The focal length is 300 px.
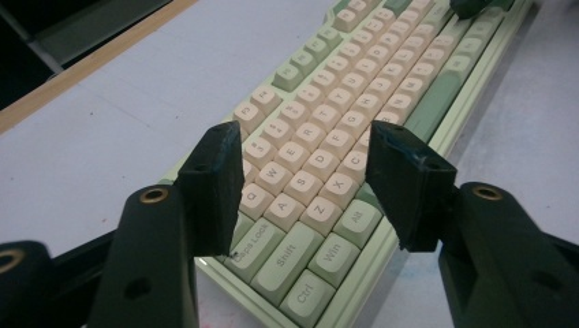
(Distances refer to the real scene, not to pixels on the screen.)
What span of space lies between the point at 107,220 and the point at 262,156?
0.133 meters

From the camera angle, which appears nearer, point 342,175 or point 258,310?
point 258,310

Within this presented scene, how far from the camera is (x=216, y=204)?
0.079 metres

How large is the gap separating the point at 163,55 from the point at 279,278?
0.316 meters

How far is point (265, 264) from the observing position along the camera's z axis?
0.147m

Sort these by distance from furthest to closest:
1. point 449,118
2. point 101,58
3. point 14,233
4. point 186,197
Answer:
point 101,58 > point 14,233 > point 449,118 > point 186,197

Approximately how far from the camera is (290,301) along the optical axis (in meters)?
0.136

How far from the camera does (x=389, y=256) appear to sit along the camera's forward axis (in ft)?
0.514

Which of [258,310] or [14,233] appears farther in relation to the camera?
[14,233]

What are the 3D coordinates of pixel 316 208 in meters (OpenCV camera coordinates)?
(0.015, 0.024, 0.161)

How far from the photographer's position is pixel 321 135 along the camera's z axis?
192 millimetres

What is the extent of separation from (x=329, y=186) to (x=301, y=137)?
0.041m

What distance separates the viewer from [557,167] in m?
0.180

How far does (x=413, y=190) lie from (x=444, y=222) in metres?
0.012

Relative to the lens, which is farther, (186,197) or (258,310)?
(258,310)

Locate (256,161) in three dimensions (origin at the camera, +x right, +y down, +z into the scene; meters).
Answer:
(-0.020, -0.001, 0.185)

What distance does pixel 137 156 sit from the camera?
0.256 m

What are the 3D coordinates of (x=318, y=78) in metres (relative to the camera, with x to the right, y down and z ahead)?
(0.022, -0.063, 0.217)

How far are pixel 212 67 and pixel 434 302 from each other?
0.946ft

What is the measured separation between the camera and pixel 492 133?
0.667 ft

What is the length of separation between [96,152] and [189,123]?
8.9 centimetres

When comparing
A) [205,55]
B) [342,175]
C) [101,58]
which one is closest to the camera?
[342,175]

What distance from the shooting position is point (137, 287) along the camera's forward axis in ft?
0.172
